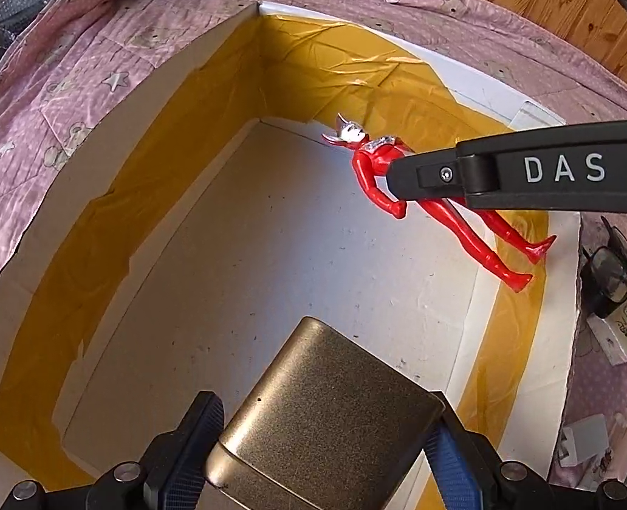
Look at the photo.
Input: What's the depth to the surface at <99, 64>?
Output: Approximately 32.2 centimeters.
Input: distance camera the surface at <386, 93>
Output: The camera is 23.4 centimeters from the surface at <386, 93>.
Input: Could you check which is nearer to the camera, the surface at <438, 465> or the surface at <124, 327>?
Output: The surface at <438, 465>, by the look of it.
